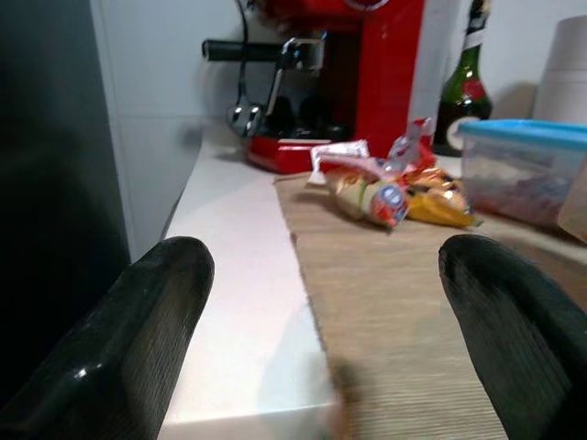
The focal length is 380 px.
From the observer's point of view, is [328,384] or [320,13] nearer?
[328,384]

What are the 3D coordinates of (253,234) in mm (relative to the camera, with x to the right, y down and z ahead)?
(-34, 9, 300)

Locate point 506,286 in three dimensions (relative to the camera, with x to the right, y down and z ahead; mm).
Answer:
(41, 12, 72)

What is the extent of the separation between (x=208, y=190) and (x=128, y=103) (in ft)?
1.12

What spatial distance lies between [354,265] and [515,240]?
152 mm

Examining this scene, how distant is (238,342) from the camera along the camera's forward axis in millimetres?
181

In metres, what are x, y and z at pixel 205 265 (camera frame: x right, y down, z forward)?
(-0.023, 0.011, 0.096)

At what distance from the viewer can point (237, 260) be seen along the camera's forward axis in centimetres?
25.6

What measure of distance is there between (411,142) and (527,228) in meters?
0.13

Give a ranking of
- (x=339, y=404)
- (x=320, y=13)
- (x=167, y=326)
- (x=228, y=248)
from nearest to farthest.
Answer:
1. (x=167, y=326)
2. (x=339, y=404)
3. (x=228, y=248)
4. (x=320, y=13)

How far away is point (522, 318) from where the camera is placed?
0.07 m

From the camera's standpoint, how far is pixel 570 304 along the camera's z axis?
0.07m

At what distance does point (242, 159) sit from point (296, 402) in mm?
431

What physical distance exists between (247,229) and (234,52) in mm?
302

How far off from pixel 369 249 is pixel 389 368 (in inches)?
4.72

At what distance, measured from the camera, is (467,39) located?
59.5 cm

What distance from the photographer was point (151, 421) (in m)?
0.07

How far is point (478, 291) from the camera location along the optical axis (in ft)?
0.27

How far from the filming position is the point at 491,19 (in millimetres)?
681

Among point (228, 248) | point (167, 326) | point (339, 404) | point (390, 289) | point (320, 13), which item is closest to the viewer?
point (167, 326)

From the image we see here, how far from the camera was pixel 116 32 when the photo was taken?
58.6cm

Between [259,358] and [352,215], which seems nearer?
[259,358]

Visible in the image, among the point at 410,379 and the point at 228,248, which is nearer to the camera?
the point at 410,379
